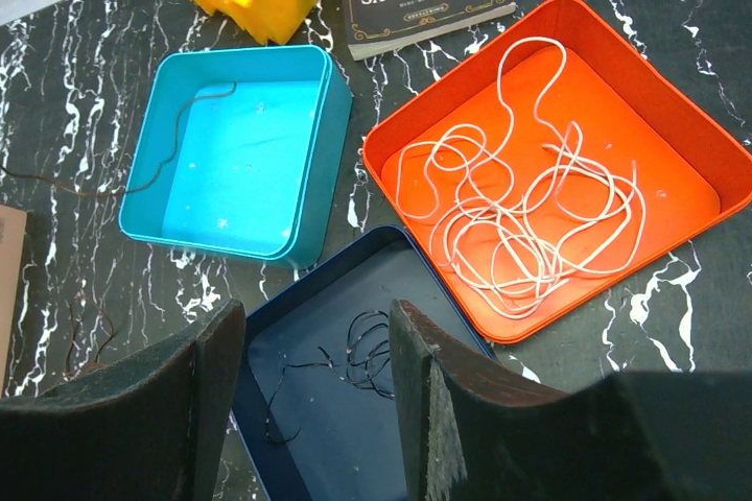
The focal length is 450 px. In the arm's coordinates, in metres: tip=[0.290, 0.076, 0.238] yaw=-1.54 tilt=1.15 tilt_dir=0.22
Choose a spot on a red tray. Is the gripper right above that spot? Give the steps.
Red tray: at (644, 125)
Going straight down, the gripper lands at: (433, 341)
Offset right in the image ≈ 0.162 m
Offset up in the image ≈ 0.149 m
Image right, in the arm's axes = (cos(yaw), sin(yaw)) = (cos(-1.54), sin(-1.54)) = (0.031, -1.000)
Image up, in the arm's axes = (-sin(yaw), cos(yaw)) = (1.000, 0.031)
Move = offset right × image right + offset up × image up = 0.162 × (0.031, -1.000) + 0.149 × (1.000, 0.031) = (0.154, -0.157) m
New position = tip + move = (0.290, 0.076) + (0.154, -0.157) = (0.444, -0.081) m
Distance to move = √(0.154² + (-0.157)²) = 0.220 m
Lined up (within 0.02 m)? 0.220 ≥ 0.02, so no
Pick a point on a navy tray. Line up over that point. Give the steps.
Navy tray: at (337, 463)
Going straight down, the gripper lands at: (433, 341)
Offset right in the image ≈ -0.080 m
Offset up in the image ≈ -0.094 m
Image right, in the arm's axes = (cos(yaw), sin(yaw)) = (cos(-1.54), sin(-1.54)) = (0.031, -1.000)
Image up, in the arm's axes = (-sin(yaw), cos(yaw)) = (1.000, 0.031)
Move = offset right × image right + offset up × image up = -0.080 × (0.031, -1.000) + (-0.094) × (1.000, 0.031) = (-0.096, 0.077) m
New position = tip + move = (0.290, 0.076) + (-0.096, 0.077) = (0.194, 0.153) m
Distance to move = √((-0.096)² + 0.077²) = 0.123 m
Lined up already (within 0.02 m)? 0.123 ≥ 0.02, so no
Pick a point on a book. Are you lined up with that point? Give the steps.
Book: at (386, 23)
Going straight down, the gripper lands at: (433, 341)
Offset right in the image ≈ -0.022 m
Offset up in the image ≈ 0.282 m
Image right, in the arm's axes = (cos(yaw), sin(yaw)) = (cos(-1.54), sin(-1.54)) = (0.031, -1.000)
Image up, in the arm's axes = (-sin(yaw), cos(yaw)) = (1.000, 0.031)
Move = offset right × image right + offset up × image up = -0.022 × (0.031, -1.000) + 0.282 × (1.000, 0.031) = (0.281, 0.031) m
New position = tip + move = (0.290, 0.076) + (0.281, 0.031) = (0.571, 0.107) m
Distance to move = √(0.281² + 0.031²) = 0.283 m
Lined up (within 0.02 m)? 0.283 ≥ 0.02, so no
